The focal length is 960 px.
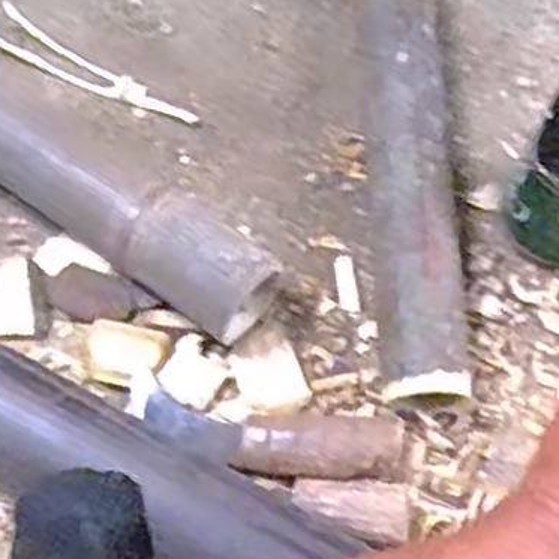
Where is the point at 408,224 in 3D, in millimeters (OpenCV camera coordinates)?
(94, -40, 697)

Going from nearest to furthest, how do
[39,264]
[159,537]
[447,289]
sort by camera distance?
[159,537] < [447,289] < [39,264]

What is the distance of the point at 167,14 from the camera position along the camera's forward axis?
0.834 meters

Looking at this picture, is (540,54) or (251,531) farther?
(540,54)

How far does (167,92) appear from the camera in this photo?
0.808m

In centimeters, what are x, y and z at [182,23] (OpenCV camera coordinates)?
(-8.2, -21.7, 83.1)

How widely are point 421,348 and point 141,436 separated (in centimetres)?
19.9

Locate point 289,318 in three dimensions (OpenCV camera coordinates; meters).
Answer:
(0.008, 0.030, 0.739)

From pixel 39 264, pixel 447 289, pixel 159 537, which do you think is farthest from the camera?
pixel 39 264

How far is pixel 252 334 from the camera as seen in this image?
2.384ft

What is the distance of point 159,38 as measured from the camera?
827 mm

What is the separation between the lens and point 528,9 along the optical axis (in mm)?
833

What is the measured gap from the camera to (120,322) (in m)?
0.730

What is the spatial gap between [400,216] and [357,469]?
0.187m

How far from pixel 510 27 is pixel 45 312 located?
17.86 inches

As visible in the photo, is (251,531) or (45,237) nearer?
(251,531)

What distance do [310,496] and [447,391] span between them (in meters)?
0.119

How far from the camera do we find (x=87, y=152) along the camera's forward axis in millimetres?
772

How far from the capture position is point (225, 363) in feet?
2.349

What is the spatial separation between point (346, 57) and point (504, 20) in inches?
5.75

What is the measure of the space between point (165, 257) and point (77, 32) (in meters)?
0.263

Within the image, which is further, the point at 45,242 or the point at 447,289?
the point at 45,242

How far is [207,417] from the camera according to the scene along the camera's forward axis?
705 millimetres
